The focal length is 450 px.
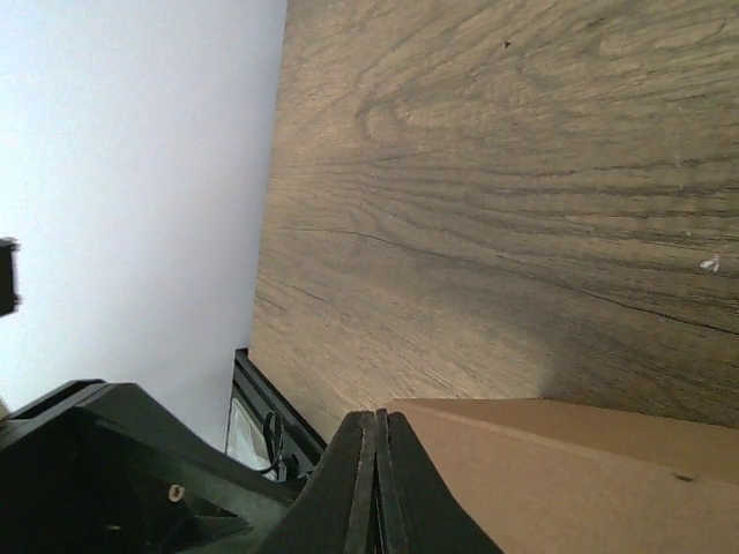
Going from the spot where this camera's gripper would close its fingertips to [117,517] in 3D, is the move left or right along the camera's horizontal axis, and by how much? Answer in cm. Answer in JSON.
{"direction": "left", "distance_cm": 8.4}

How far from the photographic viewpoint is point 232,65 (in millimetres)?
562

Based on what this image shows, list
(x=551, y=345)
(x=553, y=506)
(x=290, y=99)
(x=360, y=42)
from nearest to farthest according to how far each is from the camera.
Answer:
1. (x=553, y=506)
2. (x=551, y=345)
3. (x=360, y=42)
4. (x=290, y=99)

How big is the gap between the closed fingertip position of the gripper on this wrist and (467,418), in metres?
0.05

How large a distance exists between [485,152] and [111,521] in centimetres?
23.7

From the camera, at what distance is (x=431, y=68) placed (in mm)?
297

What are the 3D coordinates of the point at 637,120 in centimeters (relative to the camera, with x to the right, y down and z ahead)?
(11.0, -6.4, 18.2)

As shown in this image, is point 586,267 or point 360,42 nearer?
point 586,267

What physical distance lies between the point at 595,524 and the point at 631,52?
0.598 feet

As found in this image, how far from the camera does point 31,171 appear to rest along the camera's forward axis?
47.6 centimetres

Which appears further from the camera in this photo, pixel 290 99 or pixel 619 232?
pixel 290 99

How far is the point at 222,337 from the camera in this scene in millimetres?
614

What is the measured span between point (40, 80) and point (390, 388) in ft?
1.58

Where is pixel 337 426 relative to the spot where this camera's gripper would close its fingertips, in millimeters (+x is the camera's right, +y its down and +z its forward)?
(-26, 92, 285)

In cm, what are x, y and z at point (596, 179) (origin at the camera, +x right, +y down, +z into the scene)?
(10.0, -4.3, 19.6)

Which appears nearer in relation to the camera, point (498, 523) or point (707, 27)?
point (498, 523)

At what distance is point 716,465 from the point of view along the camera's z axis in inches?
3.77

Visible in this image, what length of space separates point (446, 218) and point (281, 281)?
0.885 ft

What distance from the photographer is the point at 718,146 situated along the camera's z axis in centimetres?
15.8

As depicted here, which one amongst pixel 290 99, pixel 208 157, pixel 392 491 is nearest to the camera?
pixel 392 491

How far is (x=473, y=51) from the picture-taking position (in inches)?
10.35

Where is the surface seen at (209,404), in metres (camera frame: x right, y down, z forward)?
(-0.218, 0.177, 0.621)

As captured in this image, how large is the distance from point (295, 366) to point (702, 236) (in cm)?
37.0

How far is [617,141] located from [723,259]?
0.06 meters

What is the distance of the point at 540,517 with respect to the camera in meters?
0.11

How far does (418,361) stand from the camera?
0.963ft

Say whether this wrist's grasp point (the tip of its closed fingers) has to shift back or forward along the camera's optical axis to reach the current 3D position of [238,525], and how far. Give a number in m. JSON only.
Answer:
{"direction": "forward", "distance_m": 0.033}
